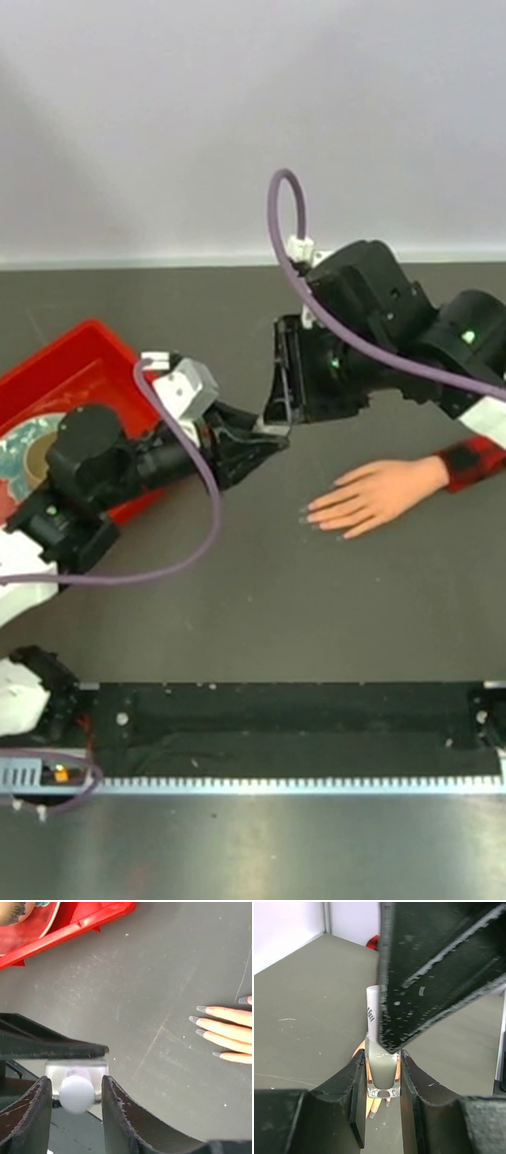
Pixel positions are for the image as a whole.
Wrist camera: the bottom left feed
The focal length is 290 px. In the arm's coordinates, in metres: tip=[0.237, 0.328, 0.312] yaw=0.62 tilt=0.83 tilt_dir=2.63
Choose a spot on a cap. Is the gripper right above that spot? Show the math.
Cap: at (76, 1093)
Where the gripper would land: (77, 1080)
Offset right in the image ≈ 0.002 m
Offset up in the image ≈ -0.005 m
Image right, in the arm's axes = (cos(yaw), sin(yaw)) = (cos(0.62), sin(0.62)) = (0.814, 0.581)
Image up, in the arm's axes = (-sin(yaw), cos(yaw)) = (-0.581, 0.814)
Move = offset right × image right + offset up × image up = 0.002 × (0.814, 0.581) + (-0.005) × (-0.581, 0.814) = (0.005, -0.003) m
Target = tip + move = (0.237, 0.328) + (0.005, -0.003) = (0.242, 0.325) m
Length of the move = √(0.005² + (-0.003)²) = 0.006 m
Lined up (within 0.02 m)? 0.006 < 0.02, so yes
